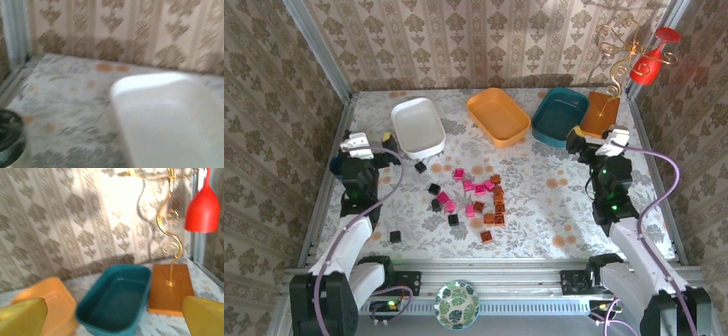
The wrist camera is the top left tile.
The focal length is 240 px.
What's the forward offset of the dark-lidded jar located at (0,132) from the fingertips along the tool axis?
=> 11.0 centimeters in the pointing direction.
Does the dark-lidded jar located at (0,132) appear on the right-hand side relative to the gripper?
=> no
